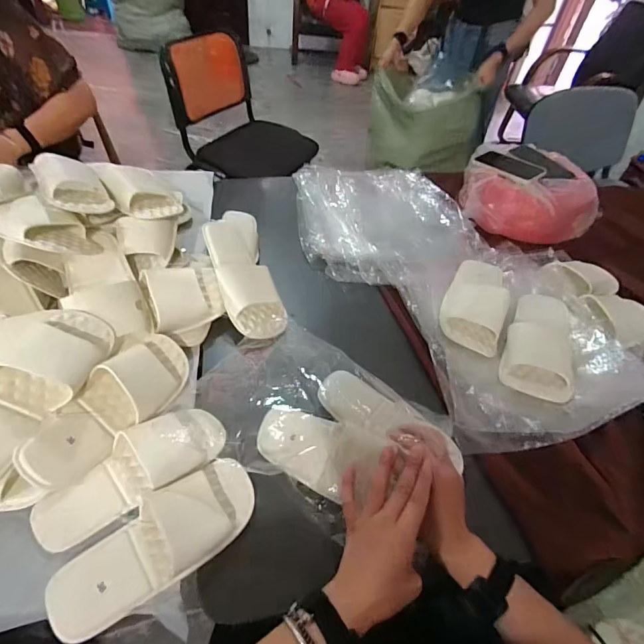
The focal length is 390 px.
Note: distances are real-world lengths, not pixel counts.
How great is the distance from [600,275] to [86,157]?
1.605 metres

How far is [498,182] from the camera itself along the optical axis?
0.956 meters

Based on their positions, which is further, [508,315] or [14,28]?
[14,28]

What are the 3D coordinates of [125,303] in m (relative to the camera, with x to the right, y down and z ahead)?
(-0.324, -0.031, 0.645)

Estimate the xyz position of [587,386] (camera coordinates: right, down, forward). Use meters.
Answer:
(0.429, 0.105, 0.632)

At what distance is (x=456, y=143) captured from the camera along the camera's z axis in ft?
5.163

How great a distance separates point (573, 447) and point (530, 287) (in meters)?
0.368

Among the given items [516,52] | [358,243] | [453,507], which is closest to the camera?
[453,507]

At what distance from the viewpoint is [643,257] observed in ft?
3.487

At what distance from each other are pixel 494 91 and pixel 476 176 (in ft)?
3.548

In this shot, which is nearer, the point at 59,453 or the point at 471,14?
the point at 59,453

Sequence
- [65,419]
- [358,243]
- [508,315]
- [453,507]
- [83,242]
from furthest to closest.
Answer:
[358,243], [508,315], [83,242], [65,419], [453,507]

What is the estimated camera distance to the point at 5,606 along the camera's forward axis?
561 millimetres

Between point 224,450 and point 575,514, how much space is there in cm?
50.5

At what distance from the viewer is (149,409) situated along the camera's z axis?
0.568 metres

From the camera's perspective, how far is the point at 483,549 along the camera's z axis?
1.413 feet

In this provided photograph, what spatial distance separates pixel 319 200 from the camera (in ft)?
3.273

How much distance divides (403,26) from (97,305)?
75.30 inches

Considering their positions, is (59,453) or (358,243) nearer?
(59,453)

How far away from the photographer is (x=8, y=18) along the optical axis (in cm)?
92.5

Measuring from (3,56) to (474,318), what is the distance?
126.7cm

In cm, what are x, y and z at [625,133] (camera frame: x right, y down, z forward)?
(143.0, -89.2, 184.3)

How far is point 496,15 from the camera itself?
1.592 metres
